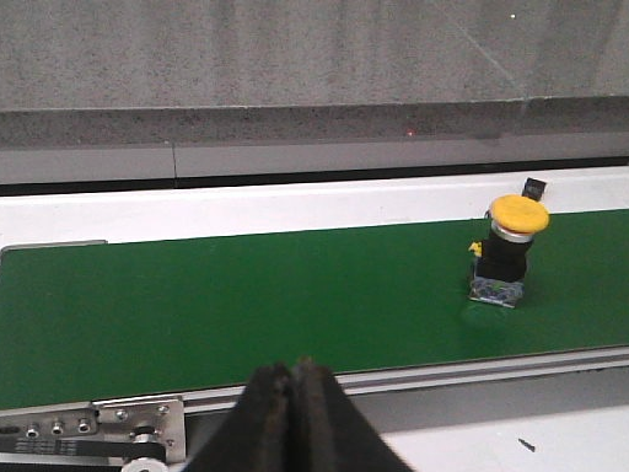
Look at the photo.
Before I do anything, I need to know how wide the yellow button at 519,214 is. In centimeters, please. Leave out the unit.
3.6
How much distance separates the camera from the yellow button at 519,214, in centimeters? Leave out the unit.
40.3
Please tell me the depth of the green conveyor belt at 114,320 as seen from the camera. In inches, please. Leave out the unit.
16.1
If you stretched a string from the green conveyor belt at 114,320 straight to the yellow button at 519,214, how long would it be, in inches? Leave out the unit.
11.0
